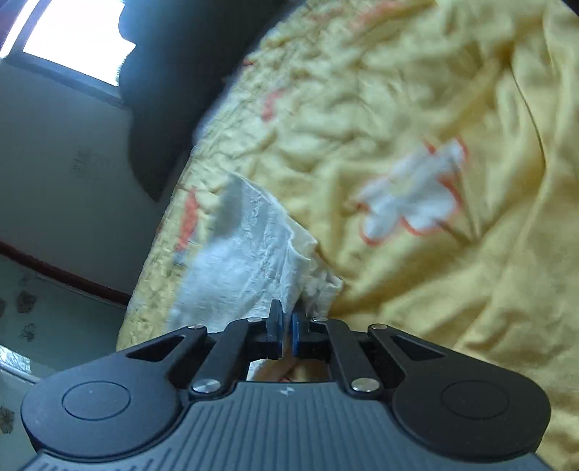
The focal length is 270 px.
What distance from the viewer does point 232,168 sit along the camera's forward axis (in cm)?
36.9

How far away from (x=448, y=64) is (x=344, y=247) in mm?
130

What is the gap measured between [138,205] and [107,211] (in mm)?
209

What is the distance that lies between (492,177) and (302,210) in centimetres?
12.5

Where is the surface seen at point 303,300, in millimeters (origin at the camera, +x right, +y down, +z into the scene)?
(7, 27, 131)

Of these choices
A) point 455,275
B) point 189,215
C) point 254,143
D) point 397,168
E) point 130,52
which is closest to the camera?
point 455,275

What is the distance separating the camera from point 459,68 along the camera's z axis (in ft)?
0.347

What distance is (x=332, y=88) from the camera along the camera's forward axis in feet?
0.672

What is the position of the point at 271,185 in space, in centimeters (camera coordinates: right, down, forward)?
(-1.7, -5.4, 23.9)

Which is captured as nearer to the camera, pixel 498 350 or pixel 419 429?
pixel 419 429

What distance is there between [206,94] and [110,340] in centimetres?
149.9

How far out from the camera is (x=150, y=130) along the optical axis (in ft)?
3.913

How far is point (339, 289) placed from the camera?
13.1 centimetres

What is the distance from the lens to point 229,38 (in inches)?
42.84

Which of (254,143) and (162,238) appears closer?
(254,143)

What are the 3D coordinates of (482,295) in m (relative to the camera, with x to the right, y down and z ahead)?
(0.074, 0.019, 0.082)

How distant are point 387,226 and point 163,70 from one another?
1467mm

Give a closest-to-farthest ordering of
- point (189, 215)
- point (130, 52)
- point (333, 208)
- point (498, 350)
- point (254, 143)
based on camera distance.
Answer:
point (498, 350) → point (333, 208) → point (254, 143) → point (189, 215) → point (130, 52)

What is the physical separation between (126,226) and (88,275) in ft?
1.589

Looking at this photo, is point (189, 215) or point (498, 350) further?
point (189, 215)

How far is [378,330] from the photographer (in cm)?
8.6

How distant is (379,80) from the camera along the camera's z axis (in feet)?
0.527

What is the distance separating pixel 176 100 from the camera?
1.163 meters
